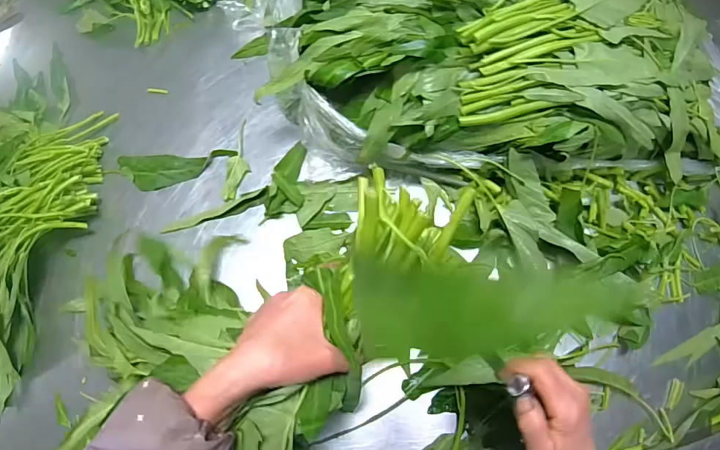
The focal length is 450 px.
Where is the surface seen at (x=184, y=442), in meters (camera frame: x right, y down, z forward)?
(-0.116, 0.142, 0.255)

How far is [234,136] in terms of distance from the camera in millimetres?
550

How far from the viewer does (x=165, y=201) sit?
0.534 meters

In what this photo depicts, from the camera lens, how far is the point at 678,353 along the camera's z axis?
1.438ft

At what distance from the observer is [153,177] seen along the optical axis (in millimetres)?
536

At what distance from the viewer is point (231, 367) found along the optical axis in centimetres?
29.7

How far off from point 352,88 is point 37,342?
517 mm

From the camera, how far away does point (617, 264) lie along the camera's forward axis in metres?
0.428

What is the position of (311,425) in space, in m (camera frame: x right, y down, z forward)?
(-0.036, 0.153, 0.319)

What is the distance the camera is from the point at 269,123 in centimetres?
55.5

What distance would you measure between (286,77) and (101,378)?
1.378 ft

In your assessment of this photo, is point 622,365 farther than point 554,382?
Yes

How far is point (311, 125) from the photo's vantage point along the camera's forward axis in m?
0.488

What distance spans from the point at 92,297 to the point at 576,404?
49.9 centimetres

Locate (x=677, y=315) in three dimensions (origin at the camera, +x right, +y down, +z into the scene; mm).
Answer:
(404, 91, 453)

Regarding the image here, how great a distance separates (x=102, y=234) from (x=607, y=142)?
2.003 ft

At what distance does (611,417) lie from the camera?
1.384 ft

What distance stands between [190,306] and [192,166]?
0.616 feet

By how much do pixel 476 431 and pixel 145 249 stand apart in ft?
1.387
